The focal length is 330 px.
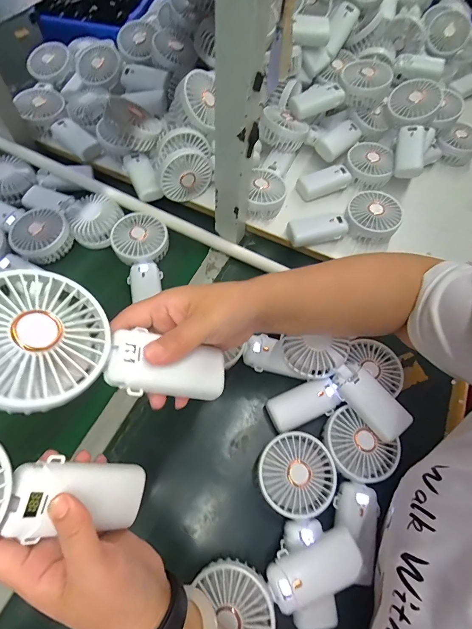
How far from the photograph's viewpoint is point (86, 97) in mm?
623

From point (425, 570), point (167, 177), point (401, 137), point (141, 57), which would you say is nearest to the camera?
point (425, 570)

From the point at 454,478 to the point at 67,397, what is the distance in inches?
11.06

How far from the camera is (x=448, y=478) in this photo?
25.5 centimetres

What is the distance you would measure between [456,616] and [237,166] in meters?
0.45

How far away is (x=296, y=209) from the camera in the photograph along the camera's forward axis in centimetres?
58.9

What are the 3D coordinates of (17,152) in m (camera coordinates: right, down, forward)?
(-0.377, -0.280, 0.576)

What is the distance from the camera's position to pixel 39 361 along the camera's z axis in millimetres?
199

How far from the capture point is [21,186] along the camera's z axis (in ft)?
1.87

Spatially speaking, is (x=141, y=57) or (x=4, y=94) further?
(x=141, y=57)

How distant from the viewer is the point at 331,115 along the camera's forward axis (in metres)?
0.67

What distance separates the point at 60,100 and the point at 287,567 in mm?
802

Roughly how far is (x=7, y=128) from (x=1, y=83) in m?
0.07

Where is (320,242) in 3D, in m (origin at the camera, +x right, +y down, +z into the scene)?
(0.135, -0.116, 0.535)

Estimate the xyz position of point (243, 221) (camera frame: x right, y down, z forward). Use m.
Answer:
(0.013, -0.155, 0.558)

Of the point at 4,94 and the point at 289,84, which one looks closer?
the point at 4,94

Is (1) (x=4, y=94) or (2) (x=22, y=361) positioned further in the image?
(1) (x=4, y=94)

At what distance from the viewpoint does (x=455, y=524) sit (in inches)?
9.22

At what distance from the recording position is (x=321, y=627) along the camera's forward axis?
0.33m

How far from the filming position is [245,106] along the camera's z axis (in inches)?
13.55

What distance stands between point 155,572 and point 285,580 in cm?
15.4

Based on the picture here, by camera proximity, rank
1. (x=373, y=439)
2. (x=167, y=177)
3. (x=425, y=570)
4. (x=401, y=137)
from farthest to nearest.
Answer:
(x=401, y=137) → (x=167, y=177) → (x=373, y=439) → (x=425, y=570)

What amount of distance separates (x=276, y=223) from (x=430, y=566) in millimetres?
468
